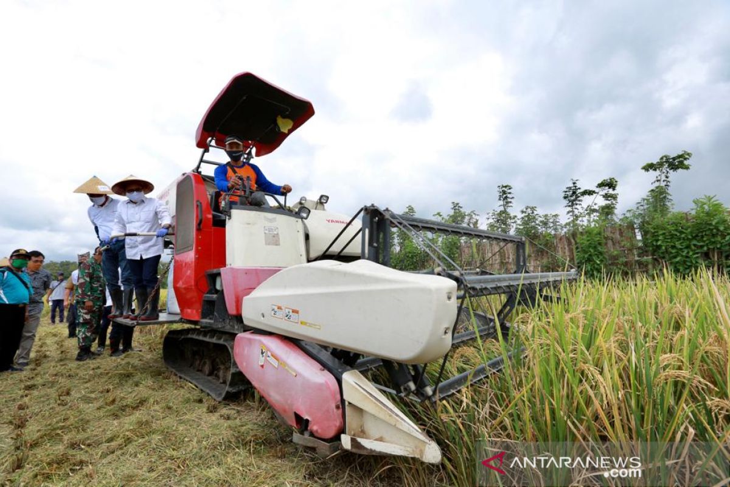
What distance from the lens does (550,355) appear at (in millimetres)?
1849

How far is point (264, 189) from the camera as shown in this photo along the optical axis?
4395 mm

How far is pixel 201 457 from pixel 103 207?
14.9 feet

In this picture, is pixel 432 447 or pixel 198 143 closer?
pixel 432 447

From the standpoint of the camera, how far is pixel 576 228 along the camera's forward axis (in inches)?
303

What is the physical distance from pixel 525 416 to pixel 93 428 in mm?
3127

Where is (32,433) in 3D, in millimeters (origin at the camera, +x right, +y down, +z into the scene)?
(-2505, 1428, 2793)

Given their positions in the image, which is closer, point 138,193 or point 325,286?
point 325,286

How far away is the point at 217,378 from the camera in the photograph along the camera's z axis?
377 centimetres

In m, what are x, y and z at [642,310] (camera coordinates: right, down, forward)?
(1.81, 0.43, 2.41)

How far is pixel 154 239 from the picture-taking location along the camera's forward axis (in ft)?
15.0

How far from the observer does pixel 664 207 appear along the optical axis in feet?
24.9

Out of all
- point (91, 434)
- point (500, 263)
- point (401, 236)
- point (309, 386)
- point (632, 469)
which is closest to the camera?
point (632, 469)

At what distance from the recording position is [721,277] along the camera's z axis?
3.41 meters

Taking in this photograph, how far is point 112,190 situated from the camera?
5090 mm

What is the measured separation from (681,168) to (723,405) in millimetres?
17091

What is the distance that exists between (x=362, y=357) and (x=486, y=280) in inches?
38.8

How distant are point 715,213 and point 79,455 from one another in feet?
26.3

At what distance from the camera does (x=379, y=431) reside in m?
1.80

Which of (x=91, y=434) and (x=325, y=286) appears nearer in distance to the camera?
(x=325, y=286)

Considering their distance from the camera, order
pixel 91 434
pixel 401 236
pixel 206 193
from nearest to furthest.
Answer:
pixel 91 434 → pixel 206 193 → pixel 401 236

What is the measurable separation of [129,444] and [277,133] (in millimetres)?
3722

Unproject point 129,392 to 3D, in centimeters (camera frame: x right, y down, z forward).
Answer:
(-235, 150, 371)
